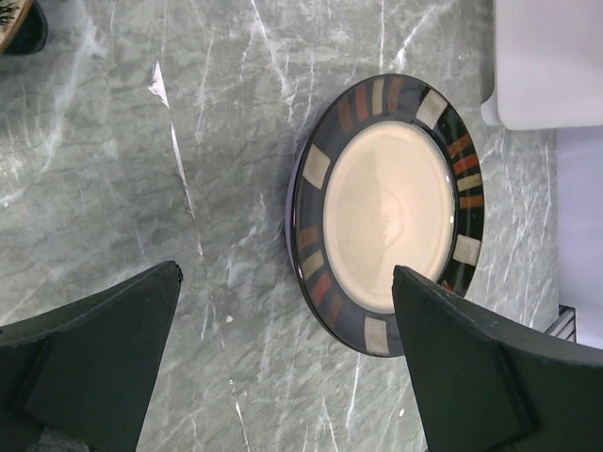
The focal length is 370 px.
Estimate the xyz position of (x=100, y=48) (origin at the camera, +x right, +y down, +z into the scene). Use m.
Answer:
(-0.111, -0.100, 0.203)

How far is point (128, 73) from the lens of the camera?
0.698 ft

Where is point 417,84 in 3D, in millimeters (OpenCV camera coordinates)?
(95, -116, 295)

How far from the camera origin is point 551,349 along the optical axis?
67mm

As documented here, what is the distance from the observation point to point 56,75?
19.2 cm

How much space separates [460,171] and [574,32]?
16.2 centimetres

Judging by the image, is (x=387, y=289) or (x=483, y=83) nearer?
(x=387, y=289)

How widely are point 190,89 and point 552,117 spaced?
36.0 centimetres

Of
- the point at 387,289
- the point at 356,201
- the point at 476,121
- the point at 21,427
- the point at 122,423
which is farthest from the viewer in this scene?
the point at 476,121

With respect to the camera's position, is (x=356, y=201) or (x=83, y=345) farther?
(x=356, y=201)

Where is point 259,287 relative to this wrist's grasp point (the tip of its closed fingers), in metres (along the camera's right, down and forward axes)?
(-0.025, 0.027, 0.128)

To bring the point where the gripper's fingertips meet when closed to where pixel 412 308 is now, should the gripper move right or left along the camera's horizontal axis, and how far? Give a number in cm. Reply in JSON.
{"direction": "right", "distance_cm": 4.3}

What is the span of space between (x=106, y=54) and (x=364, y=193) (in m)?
0.19

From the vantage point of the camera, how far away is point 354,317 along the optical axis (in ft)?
0.91

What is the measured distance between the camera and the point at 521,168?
0.51m

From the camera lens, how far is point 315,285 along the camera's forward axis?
0.25 meters

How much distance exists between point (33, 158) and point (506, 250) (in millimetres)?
534

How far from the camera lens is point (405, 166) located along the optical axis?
1.035 ft

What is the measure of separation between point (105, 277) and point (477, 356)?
0.671ft

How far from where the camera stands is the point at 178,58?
229 millimetres

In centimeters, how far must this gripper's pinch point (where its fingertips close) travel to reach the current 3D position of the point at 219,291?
12.3

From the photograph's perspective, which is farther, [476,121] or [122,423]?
[476,121]

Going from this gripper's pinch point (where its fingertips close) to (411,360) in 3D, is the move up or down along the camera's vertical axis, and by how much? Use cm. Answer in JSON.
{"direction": "down", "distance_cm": 2.6}

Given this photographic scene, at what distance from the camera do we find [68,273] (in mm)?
203

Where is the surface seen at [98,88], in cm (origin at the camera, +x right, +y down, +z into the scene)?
(-11.3, -7.8, 20.4)

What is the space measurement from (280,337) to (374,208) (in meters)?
0.13

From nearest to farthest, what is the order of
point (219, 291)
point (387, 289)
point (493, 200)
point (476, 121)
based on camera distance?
point (219, 291) < point (387, 289) < point (476, 121) < point (493, 200)
